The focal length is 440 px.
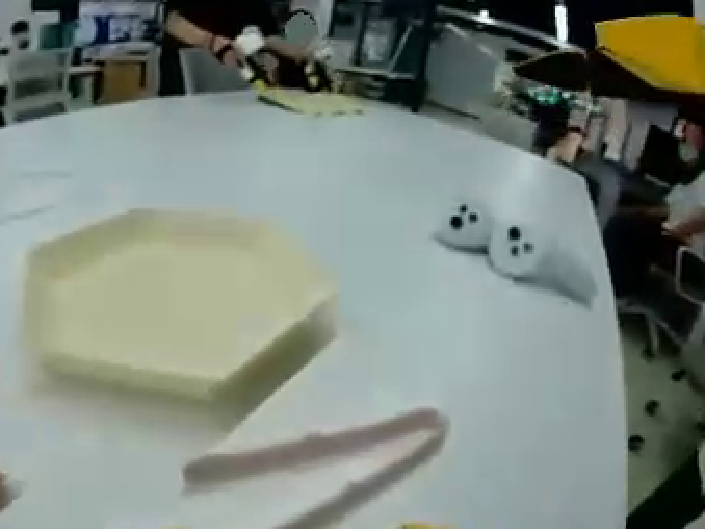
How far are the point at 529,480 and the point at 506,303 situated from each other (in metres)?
0.210

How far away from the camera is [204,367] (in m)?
0.237

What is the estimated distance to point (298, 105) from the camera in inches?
48.60

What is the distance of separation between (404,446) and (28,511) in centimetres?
19.4

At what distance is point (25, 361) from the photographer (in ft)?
0.684

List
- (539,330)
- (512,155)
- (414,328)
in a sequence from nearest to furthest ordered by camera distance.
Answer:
(414,328) → (539,330) → (512,155)

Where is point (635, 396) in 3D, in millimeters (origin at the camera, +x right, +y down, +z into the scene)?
(1253, 507, 1569)

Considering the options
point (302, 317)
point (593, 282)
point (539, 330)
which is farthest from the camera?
point (593, 282)

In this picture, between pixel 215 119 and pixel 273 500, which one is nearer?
pixel 273 500

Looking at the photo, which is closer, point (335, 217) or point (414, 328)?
point (414, 328)

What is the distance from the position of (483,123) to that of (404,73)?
3.565 meters

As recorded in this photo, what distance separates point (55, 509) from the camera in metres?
0.138

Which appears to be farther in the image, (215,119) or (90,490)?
(215,119)

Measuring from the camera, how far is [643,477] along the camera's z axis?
1.159 meters

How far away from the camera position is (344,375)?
26.5 centimetres

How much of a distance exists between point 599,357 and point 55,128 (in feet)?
3.243

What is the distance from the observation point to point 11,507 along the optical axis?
0.129 metres

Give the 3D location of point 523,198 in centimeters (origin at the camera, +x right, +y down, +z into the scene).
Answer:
(33.2, -13.3, 80.8)

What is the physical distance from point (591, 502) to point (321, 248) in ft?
1.028

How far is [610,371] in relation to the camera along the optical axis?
341mm

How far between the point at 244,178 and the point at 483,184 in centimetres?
47.1

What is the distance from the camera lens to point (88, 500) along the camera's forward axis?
148 mm

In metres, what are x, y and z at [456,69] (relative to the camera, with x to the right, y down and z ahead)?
(1.388, -2.510, 5.198)
